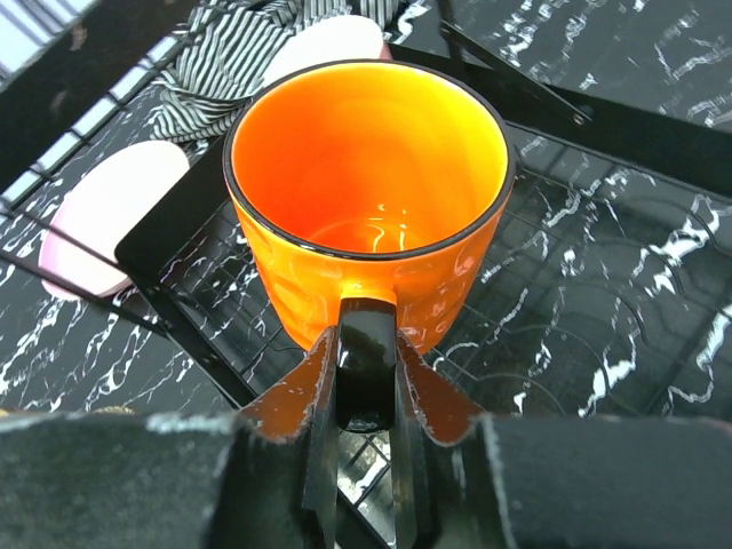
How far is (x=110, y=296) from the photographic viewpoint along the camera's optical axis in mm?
455

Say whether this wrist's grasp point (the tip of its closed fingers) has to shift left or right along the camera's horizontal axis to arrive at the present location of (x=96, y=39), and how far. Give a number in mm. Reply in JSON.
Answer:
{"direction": "left", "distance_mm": 75}

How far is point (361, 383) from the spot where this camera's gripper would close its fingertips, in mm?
42

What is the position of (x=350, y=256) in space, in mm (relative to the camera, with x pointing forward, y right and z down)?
(112, -5, -6)

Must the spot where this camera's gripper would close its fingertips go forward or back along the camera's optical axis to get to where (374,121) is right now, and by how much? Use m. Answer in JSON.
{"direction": "forward", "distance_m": 0.019}

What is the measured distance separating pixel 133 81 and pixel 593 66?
24.57 inches

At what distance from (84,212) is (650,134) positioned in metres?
0.56

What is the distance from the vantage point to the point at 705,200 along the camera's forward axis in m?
0.29

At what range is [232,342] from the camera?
0.37 meters

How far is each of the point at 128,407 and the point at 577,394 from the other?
0.35 m

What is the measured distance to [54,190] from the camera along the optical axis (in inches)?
23.63

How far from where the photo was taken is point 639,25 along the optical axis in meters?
0.37

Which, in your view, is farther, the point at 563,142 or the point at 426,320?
the point at 563,142

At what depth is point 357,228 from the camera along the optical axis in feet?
0.65

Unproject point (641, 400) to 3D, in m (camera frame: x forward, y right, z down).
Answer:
(0.250, 0.153, 0.068)

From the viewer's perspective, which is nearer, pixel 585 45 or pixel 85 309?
pixel 585 45

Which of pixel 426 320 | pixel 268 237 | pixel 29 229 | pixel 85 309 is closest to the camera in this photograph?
pixel 268 237

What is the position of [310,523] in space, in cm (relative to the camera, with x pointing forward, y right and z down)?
(6.5, -0.9, 3.5)

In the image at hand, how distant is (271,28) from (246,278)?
0.932 ft

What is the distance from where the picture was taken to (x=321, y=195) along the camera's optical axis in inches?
7.27

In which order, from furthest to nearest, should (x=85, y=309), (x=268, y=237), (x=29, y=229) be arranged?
(x=29, y=229) > (x=85, y=309) > (x=268, y=237)

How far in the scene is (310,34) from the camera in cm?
30.0

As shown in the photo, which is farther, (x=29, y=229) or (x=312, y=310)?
(x=29, y=229)

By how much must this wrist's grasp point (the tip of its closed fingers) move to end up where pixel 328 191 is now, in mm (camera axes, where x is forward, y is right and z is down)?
(36, -16, -56)

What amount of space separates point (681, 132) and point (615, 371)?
0.459 ft

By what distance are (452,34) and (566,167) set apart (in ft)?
0.42

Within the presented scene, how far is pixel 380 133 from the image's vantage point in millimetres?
171
